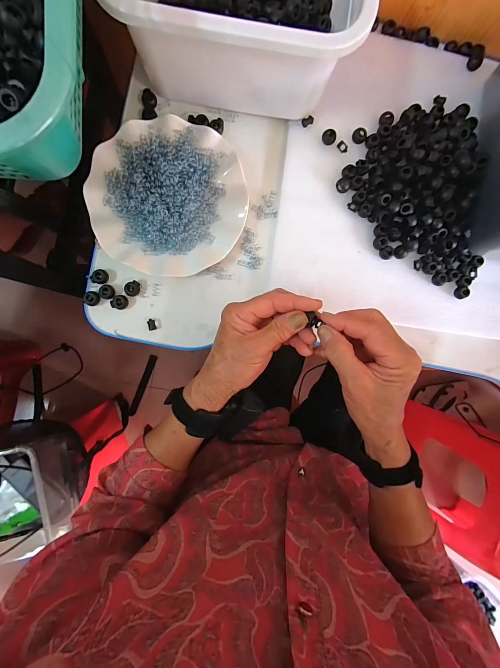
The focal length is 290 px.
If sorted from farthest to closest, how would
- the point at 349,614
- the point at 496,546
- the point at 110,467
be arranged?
the point at 496,546 > the point at 110,467 > the point at 349,614

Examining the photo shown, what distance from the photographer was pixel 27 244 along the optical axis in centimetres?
84.9

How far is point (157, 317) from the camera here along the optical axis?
36.5cm

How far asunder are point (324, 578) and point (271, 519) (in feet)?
0.256

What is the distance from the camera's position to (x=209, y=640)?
187 millimetres

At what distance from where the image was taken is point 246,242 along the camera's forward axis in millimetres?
373

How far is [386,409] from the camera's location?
0.839ft

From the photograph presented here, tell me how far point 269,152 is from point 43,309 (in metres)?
0.957

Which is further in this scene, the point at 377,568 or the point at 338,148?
the point at 338,148

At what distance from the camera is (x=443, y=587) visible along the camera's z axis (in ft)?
0.955

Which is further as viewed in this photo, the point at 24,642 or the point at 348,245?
the point at 348,245

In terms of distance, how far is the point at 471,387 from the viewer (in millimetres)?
1105

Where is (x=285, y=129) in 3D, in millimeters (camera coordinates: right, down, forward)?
(46, -266, 379)

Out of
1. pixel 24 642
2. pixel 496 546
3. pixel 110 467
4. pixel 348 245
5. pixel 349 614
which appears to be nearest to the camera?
pixel 24 642

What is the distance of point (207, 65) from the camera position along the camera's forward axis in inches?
12.56

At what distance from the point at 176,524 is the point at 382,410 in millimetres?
213

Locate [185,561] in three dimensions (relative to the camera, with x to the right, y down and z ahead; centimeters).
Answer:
(-5.6, 19.8, 25.2)

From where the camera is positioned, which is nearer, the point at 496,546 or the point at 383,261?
the point at 383,261

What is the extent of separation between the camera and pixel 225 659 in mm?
179

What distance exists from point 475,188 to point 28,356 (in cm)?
114.4

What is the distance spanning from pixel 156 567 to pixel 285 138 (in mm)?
483

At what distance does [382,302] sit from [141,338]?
319mm

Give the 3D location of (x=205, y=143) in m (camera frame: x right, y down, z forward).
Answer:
(-0.053, -0.231, 0.352)
